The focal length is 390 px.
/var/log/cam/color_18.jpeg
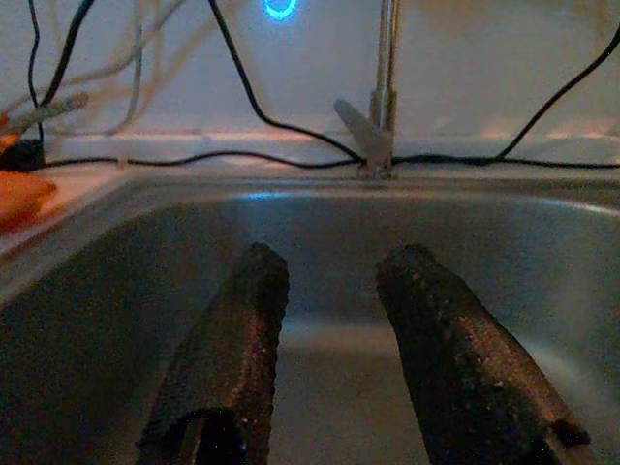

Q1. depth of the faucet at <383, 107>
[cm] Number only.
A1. 38.9

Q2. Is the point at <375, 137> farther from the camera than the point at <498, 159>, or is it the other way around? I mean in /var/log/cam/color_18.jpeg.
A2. point at <498, 159>

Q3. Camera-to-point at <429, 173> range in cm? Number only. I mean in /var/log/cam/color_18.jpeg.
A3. 42.4

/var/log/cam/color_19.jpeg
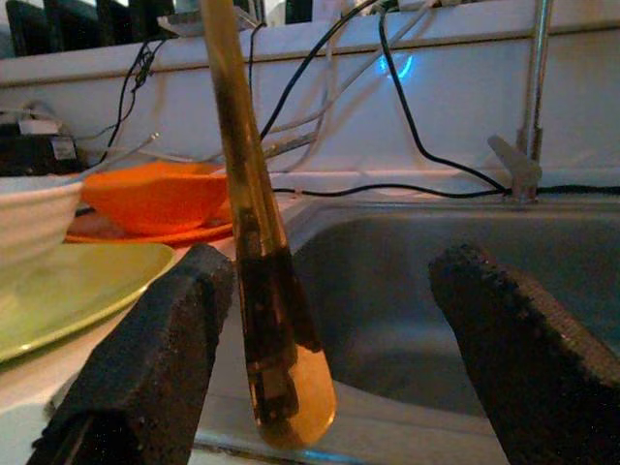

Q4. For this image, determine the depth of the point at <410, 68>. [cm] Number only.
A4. 49.0

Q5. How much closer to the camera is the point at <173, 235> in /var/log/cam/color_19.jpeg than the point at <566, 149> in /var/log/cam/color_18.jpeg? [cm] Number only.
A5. 9.8

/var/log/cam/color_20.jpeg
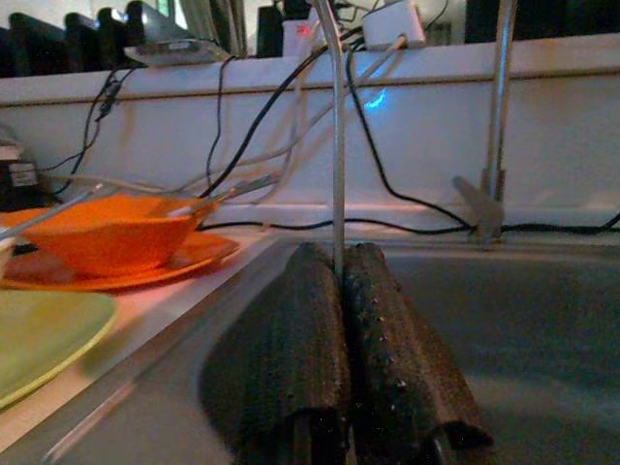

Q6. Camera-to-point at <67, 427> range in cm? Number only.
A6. 15.8

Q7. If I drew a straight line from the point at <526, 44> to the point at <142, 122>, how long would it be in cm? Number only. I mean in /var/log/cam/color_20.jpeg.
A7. 51.3

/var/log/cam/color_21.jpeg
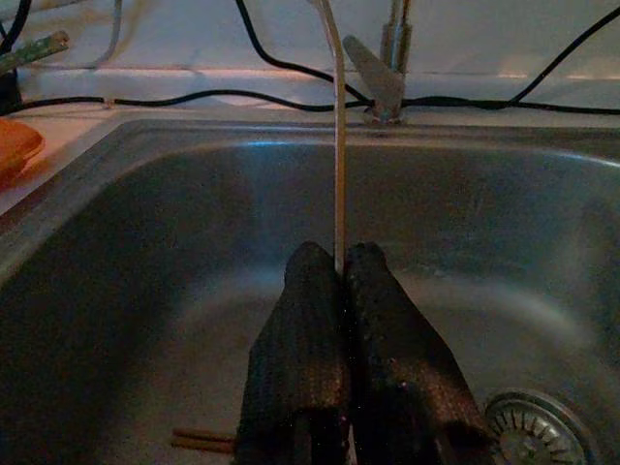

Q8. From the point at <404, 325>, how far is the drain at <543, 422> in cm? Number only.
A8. 36.8

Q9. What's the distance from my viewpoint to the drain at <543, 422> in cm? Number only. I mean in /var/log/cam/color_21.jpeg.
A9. 33.9

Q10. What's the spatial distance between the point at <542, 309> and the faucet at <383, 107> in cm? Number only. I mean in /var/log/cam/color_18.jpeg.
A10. 25.6

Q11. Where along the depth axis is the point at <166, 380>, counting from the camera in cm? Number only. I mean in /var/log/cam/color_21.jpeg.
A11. 33.9

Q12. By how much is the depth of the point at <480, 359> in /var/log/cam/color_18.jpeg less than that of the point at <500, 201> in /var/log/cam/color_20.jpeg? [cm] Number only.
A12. 39.3

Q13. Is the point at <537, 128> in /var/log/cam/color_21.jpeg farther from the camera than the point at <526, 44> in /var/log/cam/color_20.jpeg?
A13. No.

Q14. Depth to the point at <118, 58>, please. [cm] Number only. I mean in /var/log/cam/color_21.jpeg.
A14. 39.9

